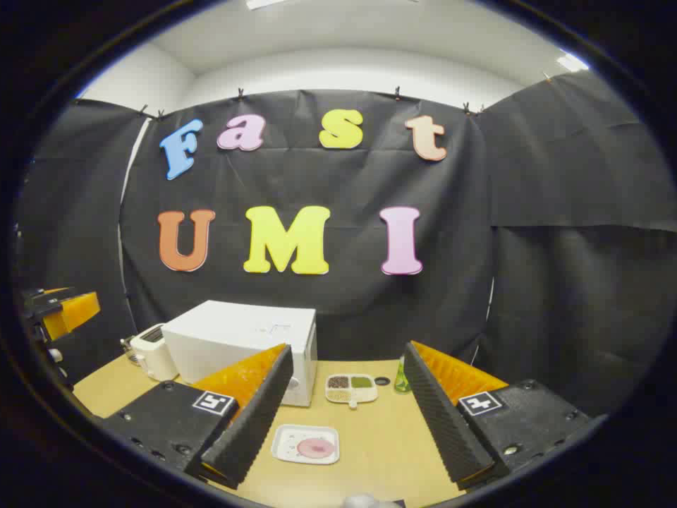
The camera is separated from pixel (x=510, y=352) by 0.624 meters.
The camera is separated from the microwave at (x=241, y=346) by 0.449 meters.
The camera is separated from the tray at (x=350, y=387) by 0.589 meters.
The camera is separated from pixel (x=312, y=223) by 0.865 meters.
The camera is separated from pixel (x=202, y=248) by 0.801 meters.
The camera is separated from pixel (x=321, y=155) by 0.832 meters.
